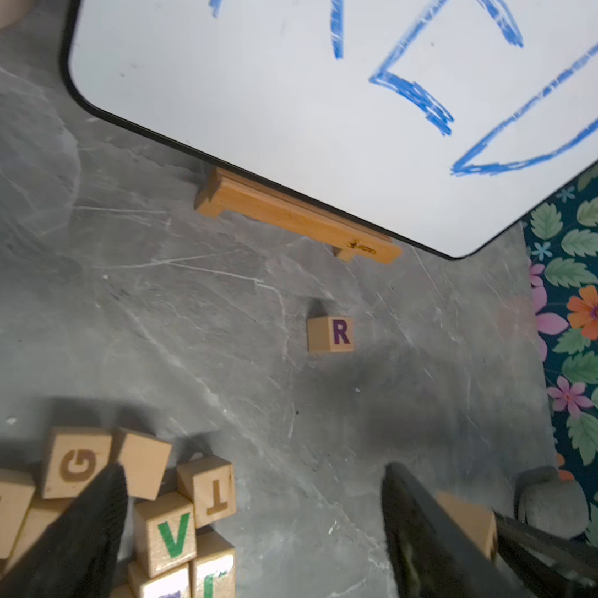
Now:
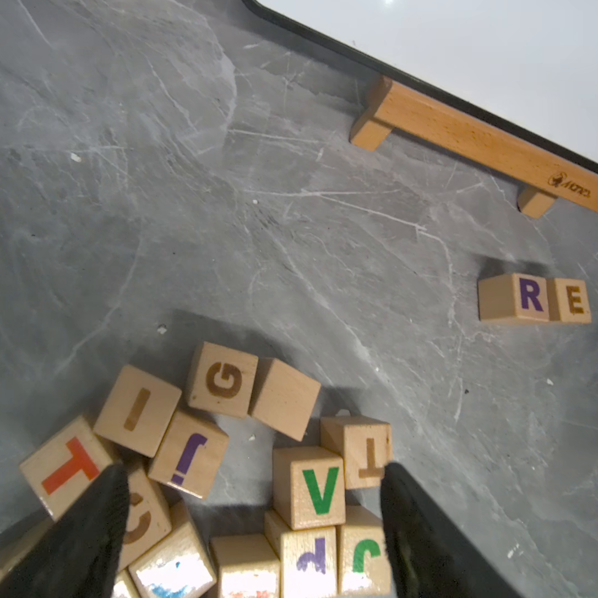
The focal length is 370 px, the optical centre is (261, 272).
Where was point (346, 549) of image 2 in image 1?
[198, 580]
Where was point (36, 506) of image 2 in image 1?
out of view
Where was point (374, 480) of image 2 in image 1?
[221, 514]
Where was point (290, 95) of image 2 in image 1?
[137, 168]
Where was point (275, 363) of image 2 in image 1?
[128, 436]
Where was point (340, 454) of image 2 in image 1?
[190, 500]
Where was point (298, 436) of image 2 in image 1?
[153, 495]
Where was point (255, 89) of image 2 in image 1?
[101, 164]
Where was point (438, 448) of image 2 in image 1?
[276, 464]
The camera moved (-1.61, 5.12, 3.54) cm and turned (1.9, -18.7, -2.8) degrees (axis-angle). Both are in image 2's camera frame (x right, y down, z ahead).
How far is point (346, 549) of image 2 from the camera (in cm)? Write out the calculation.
In image 1: (198, 580)
Lens distortion: small, but non-square pixels can throw off triangulation
Depth by eye: about 18.3 cm
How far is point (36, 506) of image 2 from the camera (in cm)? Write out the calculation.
In image 1: out of view, so can't triangulate
Depth by eye: about 17.4 cm
